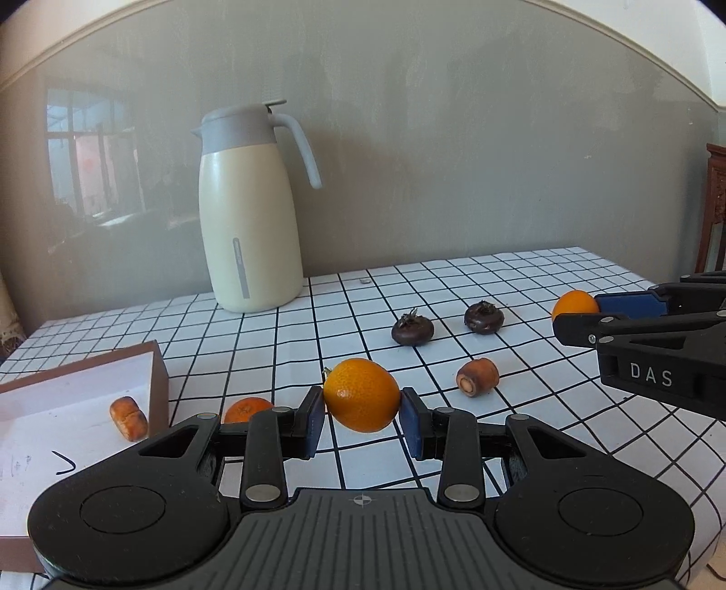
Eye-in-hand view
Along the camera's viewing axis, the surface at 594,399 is 24.0 centimetres out.
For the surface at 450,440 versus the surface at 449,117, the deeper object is the surface at 449,117.
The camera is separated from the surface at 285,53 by 41.0 centimetres.
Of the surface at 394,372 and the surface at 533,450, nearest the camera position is the surface at 533,450.
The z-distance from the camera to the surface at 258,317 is 43.0 centimetres.
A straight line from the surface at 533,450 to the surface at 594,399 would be 23.4 centimetres long.
